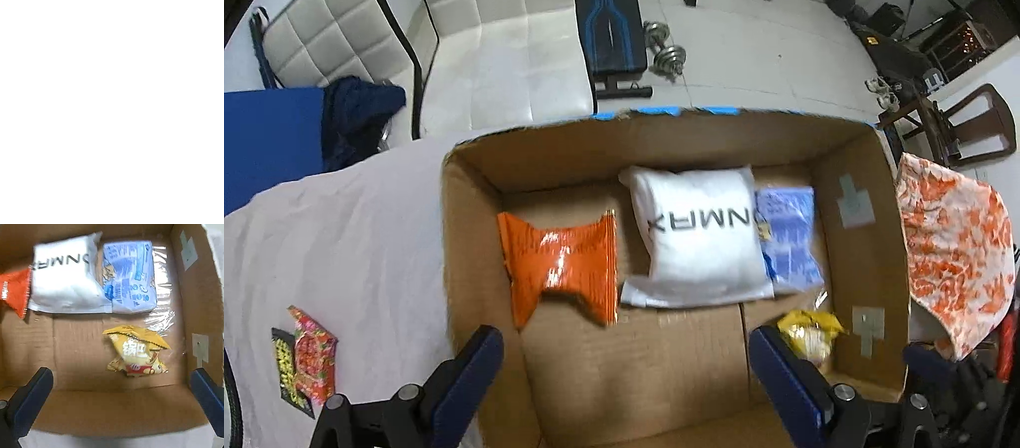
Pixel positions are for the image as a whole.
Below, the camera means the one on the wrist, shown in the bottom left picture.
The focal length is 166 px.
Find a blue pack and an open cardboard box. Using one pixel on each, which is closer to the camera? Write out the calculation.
Blue pack: pixel (130, 279), depth ~ 18.7 cm
Open cardboard box: pixel (201, 289), depth ~ 16.1 cm
Comparison: 16.1 < 18.7
Answer: open cardboard box
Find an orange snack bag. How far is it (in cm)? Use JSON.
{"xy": [11, 291], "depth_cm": 21.1}
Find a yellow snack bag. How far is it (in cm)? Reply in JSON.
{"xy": [139, 351], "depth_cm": 18.1}
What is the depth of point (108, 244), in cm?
19.7
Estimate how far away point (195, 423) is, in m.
0.12
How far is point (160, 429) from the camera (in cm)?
12.8
